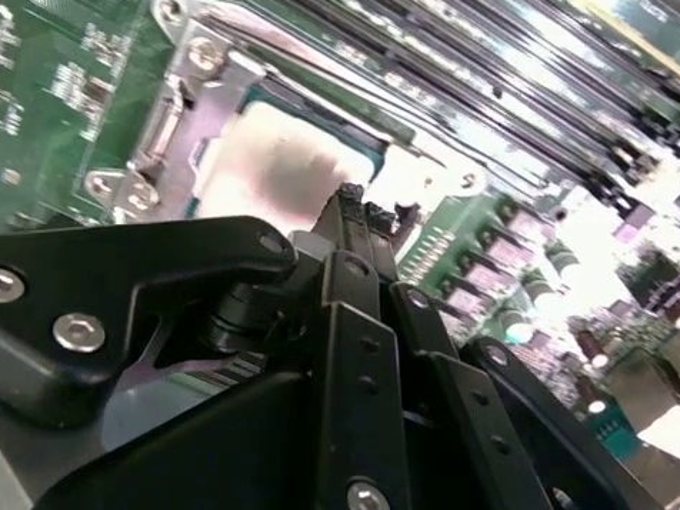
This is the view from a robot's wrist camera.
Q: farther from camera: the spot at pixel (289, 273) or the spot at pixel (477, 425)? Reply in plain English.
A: Comparing the spot at pixel (289, 273) with the spot at pixel (477, 425), the object at greater depth is the spot at pixel (289, 273).
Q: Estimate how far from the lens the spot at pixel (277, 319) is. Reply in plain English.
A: Seen from the camera, the spot at pixel (277, 319) lies at a depth of 0.110 meters.
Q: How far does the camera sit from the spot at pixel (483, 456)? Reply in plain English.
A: The spot at pixel (483, 456) appears at a camera distance of 0.079 meters.
